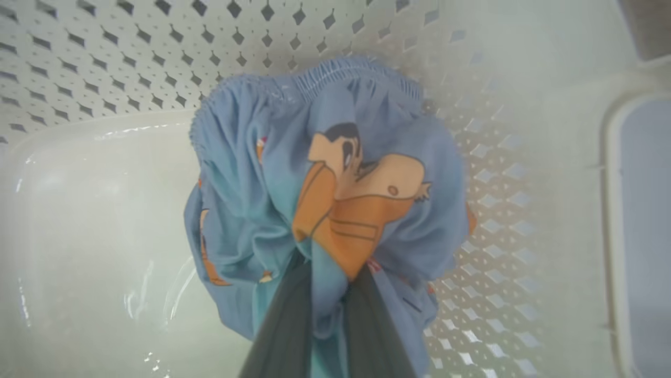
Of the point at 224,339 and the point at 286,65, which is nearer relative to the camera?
the point at 286,65

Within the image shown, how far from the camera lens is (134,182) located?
5.86 inches

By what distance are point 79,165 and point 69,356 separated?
0.11 m

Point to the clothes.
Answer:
[252, 157]

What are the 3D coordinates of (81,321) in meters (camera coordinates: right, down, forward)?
(-0.144, 0.080, 0.137)

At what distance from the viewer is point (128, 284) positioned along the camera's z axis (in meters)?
0.15

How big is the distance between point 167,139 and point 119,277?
0.280 ft

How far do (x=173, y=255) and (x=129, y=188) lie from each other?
0.05 meters

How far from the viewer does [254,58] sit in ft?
0.36

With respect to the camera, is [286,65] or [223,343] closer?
[286,65]

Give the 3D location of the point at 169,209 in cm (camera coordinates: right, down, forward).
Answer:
(-10.0, 1.8, 15.4)

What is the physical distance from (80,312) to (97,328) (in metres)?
0.01

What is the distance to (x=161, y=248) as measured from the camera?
15.2 cm

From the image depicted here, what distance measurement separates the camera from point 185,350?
153 millimetres

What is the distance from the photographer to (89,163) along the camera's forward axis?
0.14 metres

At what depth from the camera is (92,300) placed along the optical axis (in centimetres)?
14.0

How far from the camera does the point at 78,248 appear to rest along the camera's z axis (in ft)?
0.46
